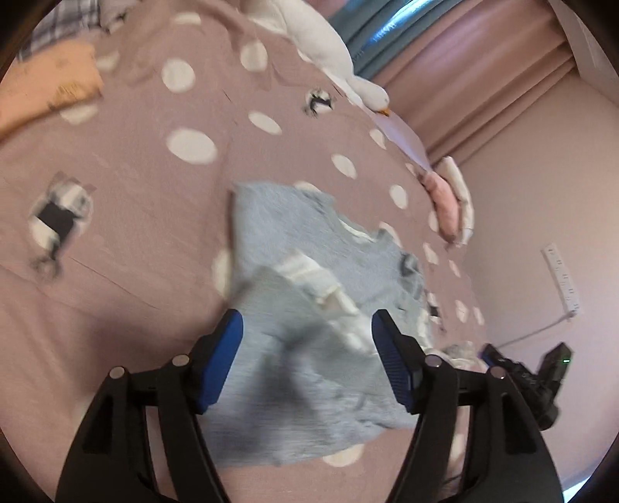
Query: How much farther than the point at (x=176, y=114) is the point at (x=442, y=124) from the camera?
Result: 36.2 in farther.
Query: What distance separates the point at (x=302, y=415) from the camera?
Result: It's 6.3 in away.
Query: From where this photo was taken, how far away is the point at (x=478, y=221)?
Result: 48.2 in from the camera.
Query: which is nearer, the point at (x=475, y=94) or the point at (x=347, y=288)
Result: Going with the point at (x=347, y=288).
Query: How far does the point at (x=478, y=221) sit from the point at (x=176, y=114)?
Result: Estimated: 62.6 in.
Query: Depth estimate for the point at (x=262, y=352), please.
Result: It's 6.7 in away.
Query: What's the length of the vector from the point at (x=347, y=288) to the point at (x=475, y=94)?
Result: That's roughly 62.2 in.
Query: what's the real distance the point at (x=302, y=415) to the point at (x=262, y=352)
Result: Looks like 2.5 in.
